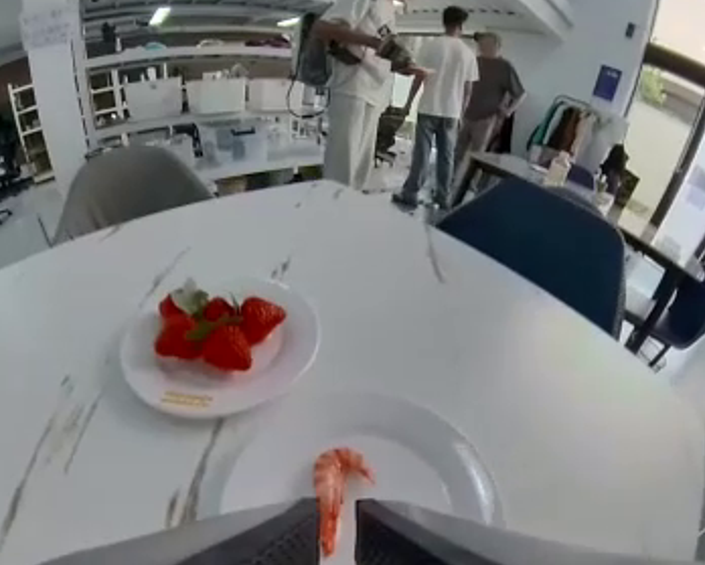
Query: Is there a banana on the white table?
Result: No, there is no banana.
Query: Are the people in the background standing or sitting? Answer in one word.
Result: Standing
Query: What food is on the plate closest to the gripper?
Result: A shrimp
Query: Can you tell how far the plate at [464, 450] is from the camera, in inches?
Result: 7.2 inches
